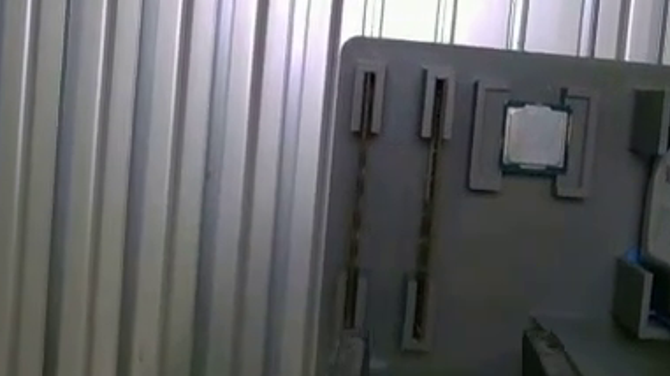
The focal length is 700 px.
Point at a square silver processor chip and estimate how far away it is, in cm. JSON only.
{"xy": [533, 148], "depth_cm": 36.4}
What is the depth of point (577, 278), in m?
0.380
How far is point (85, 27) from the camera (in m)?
0.368
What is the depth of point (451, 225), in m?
0.375
